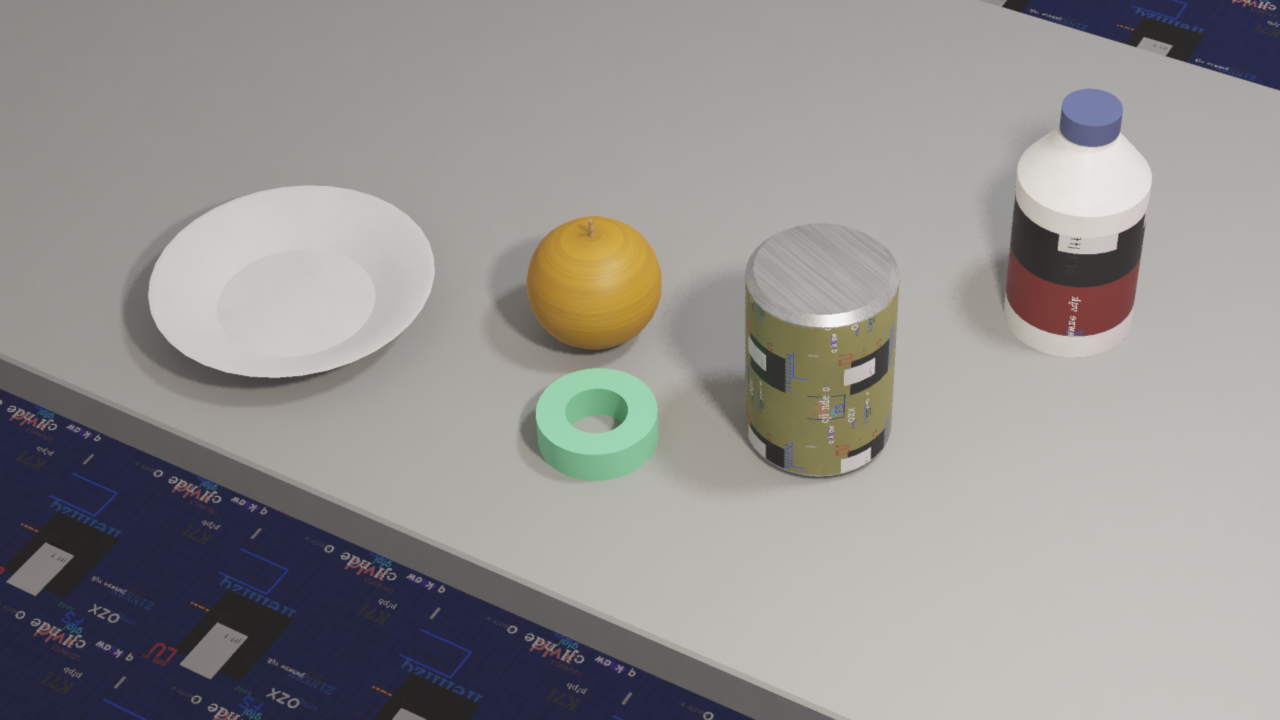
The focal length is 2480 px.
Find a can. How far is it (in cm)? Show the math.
Pixel: (820, 348)
Endpoints: (822, 223), (822, 475)
Apparent size = 475 − 223 = 252 px
Real size ≈ 12.6 cm
Distance from the camera = focal length × real size / apparent size = 2480 × 12.6 / 252 = 124.0 cm
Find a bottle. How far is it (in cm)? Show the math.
Pixel: (1077, 231)
Endpoints: (1013, 214), (1144, 231)
Apparent size = √((1144 − 1013)² + (231 − 214)²) = 132 px
Real size ≈ 6.6 cm
Distance from the camera = focal length × real size / apparent size = 2480 × 6.6 / 132 = 124.0 cm
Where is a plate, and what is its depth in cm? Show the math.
Pixel: (291, 281)
Endpoints: (150, 308), (432, 255)
Apparent size = √((432 − 150)² + (308 − 255)²) = 287 px
Real size ≈ 15.2 cm
Distance from the camera = focal length × real size / apparent size = 2480 × 15.2 / 287 = 131.3 cm
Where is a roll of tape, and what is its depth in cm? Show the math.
Pixel: (597, 448)
Endpoints: (537, 424), (657, 424)
Apparent size = 657 − 537 = 120 px
Real size ≈ 6.0 cm
Distance from the camera = focal length × real size / apparent size = 2480 × 6.0 / 120 = 124.0 cm
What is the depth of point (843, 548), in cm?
120.7
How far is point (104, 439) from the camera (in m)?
2.394
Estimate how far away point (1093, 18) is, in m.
2.830
